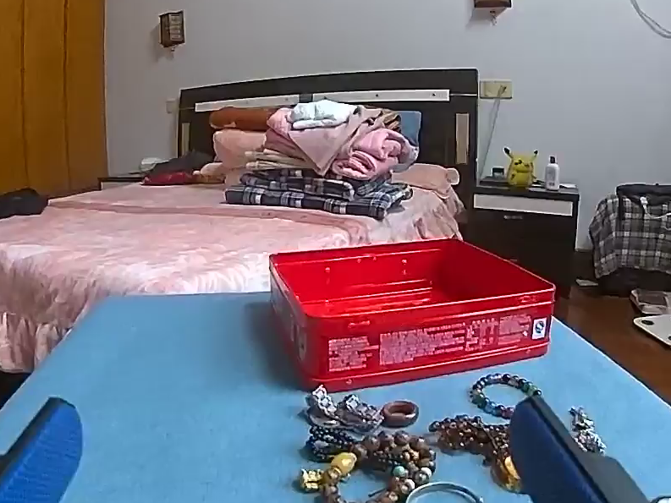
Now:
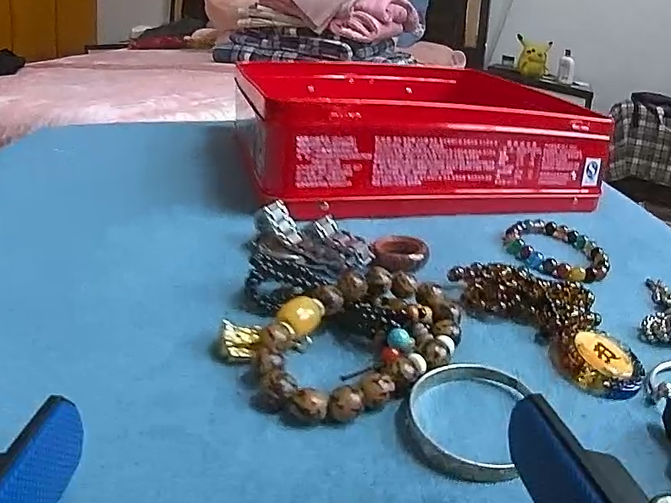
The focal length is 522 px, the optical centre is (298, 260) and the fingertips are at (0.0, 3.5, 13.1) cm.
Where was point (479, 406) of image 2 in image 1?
out of view
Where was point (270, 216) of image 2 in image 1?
[316, 397]
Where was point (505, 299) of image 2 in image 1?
[463, 441]
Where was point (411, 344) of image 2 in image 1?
[406, 474]
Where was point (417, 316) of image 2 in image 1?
[409, 458]
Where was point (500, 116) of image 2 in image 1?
[467, 305]
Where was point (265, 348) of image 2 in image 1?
[326, 483]
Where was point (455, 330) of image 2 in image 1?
[432, 463]
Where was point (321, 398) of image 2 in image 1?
out of view
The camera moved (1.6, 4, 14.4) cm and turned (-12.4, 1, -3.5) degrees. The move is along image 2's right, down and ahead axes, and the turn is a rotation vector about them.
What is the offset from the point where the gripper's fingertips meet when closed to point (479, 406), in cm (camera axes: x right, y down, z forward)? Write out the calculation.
In image 1: out of view, so can't triangulate
Estimated depth ≈ 15.7 cm
Right of the camera ≈ 5.9 cm
Down from the camera ≈ 4.7 cm
From the fingertips = (right, down, depth) - fingertips = (5.9, 4.7, 15.7) - (0.0, 3.5, 13.1) = (5.9, 1.2, 2.6) cm
Would the fingertips close on that exact spot? no
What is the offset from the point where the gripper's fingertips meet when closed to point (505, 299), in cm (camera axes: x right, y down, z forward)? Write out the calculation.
In image 1: (463, 441)
Lens distortion: too large to triangulate
Estimated depth ≈ 20.4 cm
Right of the camera ≈ 8.6 cm
Down from the camera ≈ 1.6 cm
From the fingertips = (right, down, depth) - fingertips = (8.6, 1.6, 20.4) - (0.0, 3.5, 13.1) = (8.6, -1.9, 7.3) cm
Would the fingertips close on that exact spot? no
